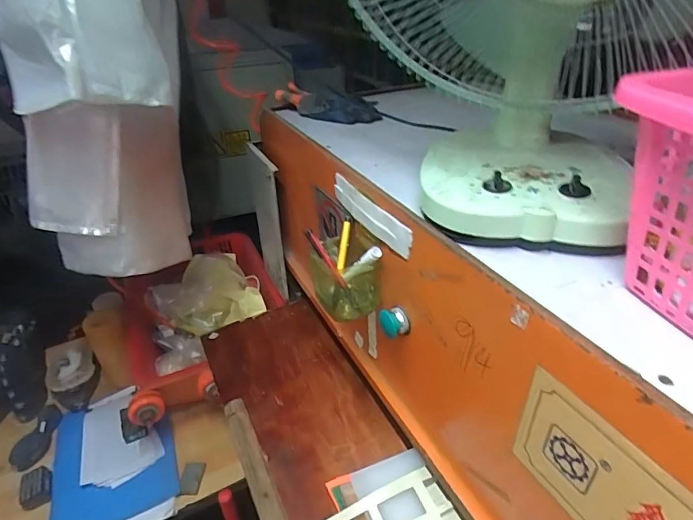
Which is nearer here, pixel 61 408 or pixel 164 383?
pixel 164 383

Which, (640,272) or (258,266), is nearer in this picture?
(640,272)

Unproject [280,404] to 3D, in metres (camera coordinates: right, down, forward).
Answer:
(-0.113, 0.249, 0.759)

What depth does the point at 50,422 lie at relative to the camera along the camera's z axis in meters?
0.976

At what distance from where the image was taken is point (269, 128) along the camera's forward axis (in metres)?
0.892

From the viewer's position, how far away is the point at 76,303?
237.4 centimetres

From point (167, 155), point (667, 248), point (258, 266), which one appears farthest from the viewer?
point (258, 266)

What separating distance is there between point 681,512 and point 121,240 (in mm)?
697

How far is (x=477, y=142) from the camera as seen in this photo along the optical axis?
1.814ft

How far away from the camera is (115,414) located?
0.977 meters

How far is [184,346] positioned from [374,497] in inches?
25.82

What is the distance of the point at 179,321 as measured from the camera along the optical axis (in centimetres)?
115.8

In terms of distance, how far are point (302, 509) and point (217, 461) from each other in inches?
14.26

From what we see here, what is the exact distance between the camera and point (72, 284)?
231.9 cm

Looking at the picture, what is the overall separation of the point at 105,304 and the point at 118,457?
35.0cm

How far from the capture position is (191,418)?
100.3 centimetres

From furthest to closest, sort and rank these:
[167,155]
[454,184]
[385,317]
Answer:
[167,155]
[385,317]
[454,184]

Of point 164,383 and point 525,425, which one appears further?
point 164,383

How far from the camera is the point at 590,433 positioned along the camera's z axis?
1.078 ft

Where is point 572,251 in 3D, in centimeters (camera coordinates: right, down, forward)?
(21.7, -0.8, 42.2)

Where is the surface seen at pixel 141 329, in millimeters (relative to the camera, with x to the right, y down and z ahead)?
(-475, 161, 1019)

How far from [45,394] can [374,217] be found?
0.942m

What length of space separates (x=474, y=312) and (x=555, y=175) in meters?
0.173
